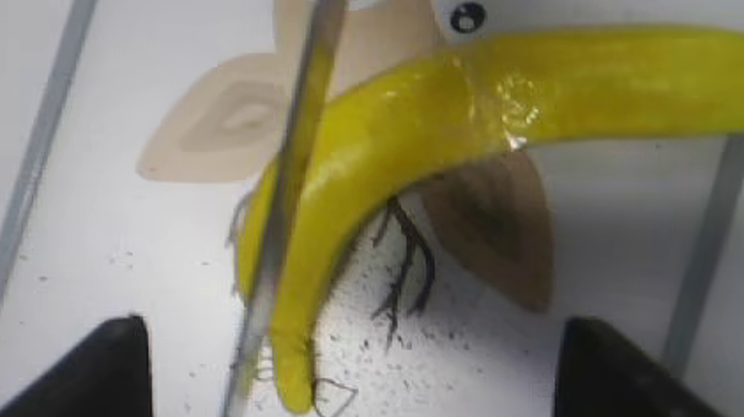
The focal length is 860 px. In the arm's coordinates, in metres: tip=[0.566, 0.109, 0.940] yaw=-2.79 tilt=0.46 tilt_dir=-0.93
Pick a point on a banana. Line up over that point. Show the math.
Banana: pixel (493, 96)
Where the gripper would land: (412, 295)
Error right in the image ≈ 0.025 m
Error up in the image ≈ 0.060 m
Image right, in the arm's axes = (cos(yaw), sin(yaw)) = (cos(-2.79), sin(-2.79)) = (-0.939, -0.344)
Image up, in the arm's axes = (-sin(yaw), cos(yaw)) = (0.344, -0.939)
Move = error right · image right + error up · image up = 0.025 · (-0.939, -0.344) + 0.060 · (0.344, -0.939) = (-0.003, -0.065) m
New position = tip + move = (0.566, 0.109) + (-0.003, -0.065) = (0.563, 0.044) m
Distance to move = √((-0.003)² + (-0.065)²) = 0.065 m
Lined up to begin with (within 0.02 m)? 0.065 ≥ 0.02, so no
